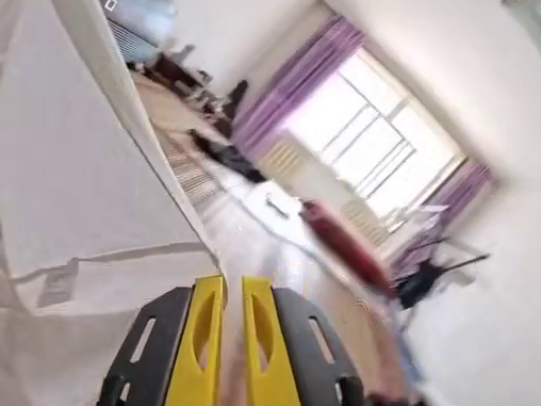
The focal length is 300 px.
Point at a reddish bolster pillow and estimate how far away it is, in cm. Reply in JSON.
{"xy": [339, 237], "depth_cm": 166.9}
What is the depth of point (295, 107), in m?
4.388
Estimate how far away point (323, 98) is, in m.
4.517
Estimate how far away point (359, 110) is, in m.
4.473
